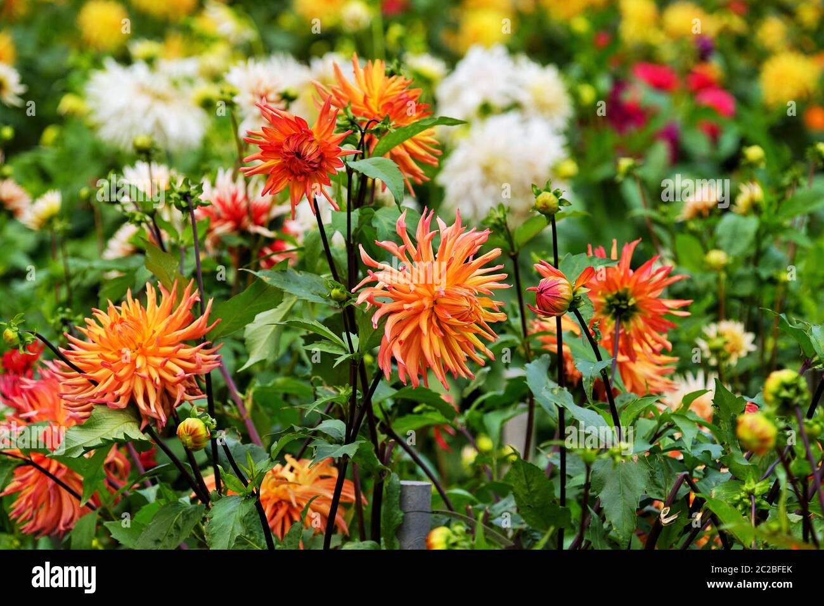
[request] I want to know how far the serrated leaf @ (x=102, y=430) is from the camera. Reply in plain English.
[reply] The scene depth at the serrated leaf @ (x=102, y=430) is 131 cm.
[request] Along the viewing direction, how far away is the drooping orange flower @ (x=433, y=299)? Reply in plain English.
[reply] The drooping orange flower @ (x=433, y=299) has a depth from the camera of 126 cm.
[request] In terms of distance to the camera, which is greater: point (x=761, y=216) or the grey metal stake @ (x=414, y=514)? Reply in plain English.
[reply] Looking at point (x=761, y=216) and the grey metal stake @ (x=414, y=514), the one further back is point (x=761, y=216).
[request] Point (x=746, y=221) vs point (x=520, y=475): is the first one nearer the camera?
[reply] no
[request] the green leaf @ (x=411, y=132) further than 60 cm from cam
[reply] yes
